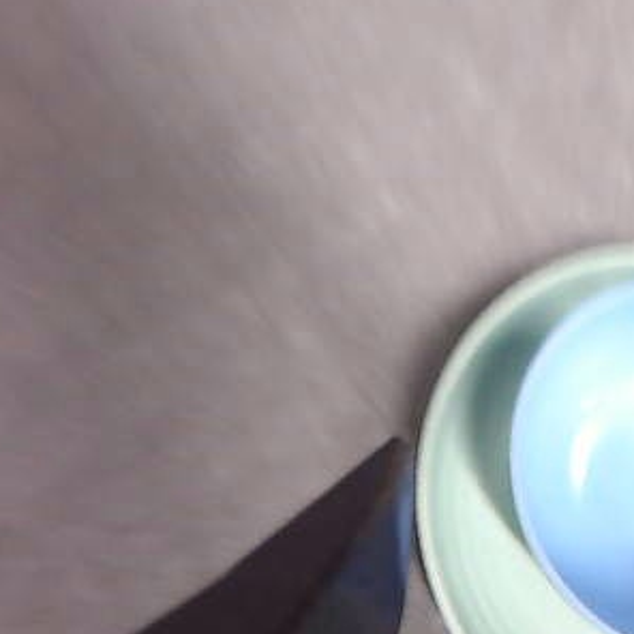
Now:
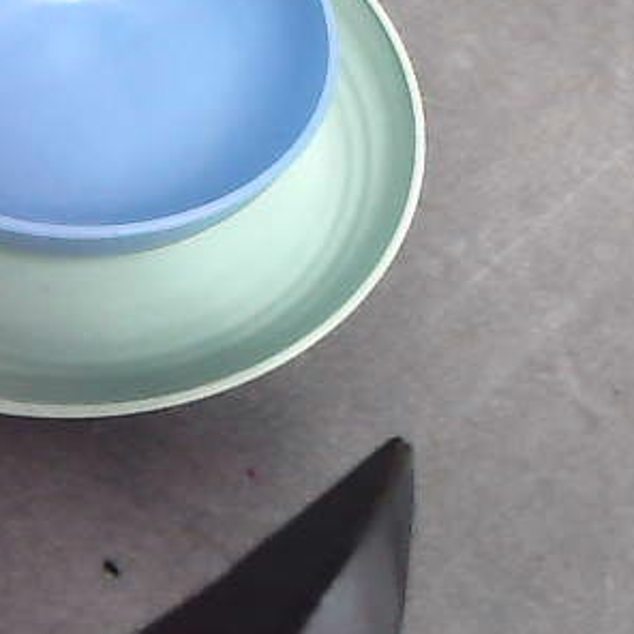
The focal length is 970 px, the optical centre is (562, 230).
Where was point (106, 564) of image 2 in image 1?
out of view
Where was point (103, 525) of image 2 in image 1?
out of view
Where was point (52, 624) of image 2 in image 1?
out of view
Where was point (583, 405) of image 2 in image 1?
out of view
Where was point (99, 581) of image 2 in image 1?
out of view
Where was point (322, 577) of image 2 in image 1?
on the gripper
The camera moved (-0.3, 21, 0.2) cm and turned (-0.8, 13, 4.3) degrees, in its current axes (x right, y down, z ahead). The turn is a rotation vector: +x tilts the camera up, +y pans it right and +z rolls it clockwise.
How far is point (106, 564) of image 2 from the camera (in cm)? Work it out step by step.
Match in image 1: out of view, so can't triangulate
Depth: about 26.5 cm
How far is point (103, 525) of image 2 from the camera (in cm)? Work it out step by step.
Match in image 1: out of view, so can't triangulate
Depth: about 26.9 cm
